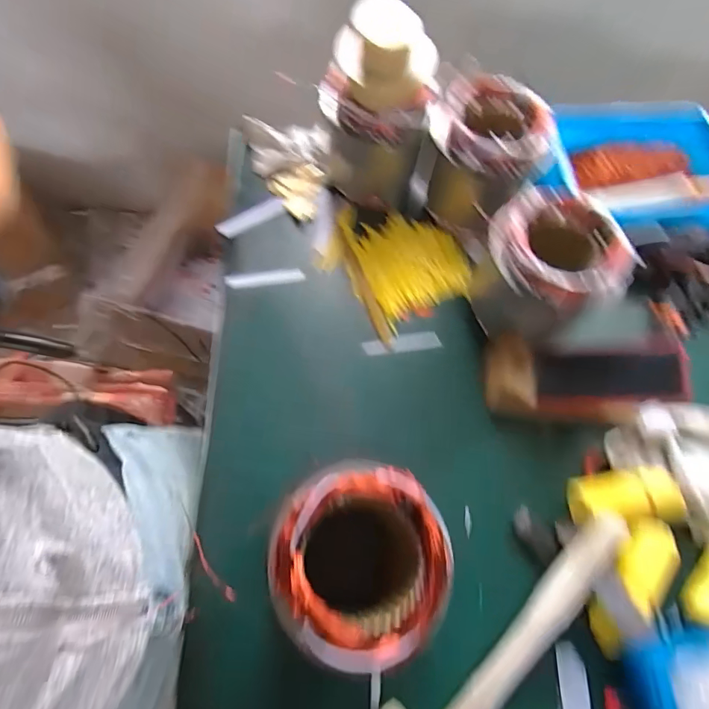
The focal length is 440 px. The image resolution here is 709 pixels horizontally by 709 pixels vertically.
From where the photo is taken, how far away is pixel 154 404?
788 millimetres

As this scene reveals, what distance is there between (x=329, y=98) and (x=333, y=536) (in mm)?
548

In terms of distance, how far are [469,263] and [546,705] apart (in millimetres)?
555

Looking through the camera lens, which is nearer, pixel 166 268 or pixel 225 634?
pixel 225 634

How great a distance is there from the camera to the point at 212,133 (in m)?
1.186

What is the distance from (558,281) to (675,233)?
0.317 m

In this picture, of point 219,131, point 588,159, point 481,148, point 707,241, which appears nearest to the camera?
point 481,148

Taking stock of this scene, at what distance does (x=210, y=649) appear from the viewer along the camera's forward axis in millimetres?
607

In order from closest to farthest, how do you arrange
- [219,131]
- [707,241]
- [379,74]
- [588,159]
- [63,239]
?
[379,74], [707,241], [588,159], [219,131], [63,239]

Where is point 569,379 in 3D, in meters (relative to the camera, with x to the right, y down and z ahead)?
(0.276, 0.032, 0.567)

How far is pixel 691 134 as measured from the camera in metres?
0.701

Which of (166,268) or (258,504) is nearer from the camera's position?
(258,504)

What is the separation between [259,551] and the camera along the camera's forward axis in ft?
2.361

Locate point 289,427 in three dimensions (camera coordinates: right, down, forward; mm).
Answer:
(-118, 132, 800)

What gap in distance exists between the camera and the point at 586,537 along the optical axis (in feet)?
1.611

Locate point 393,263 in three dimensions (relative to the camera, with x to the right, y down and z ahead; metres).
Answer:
(0.058, -0.135, 0.661)

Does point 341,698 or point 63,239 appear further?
point 63,239

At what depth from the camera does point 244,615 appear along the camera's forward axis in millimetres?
648

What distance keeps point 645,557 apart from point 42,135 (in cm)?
168.6

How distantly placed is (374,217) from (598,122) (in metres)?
0.390

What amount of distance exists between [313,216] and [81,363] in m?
0.474

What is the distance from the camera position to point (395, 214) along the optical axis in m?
0.691

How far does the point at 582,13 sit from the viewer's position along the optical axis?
1.061m
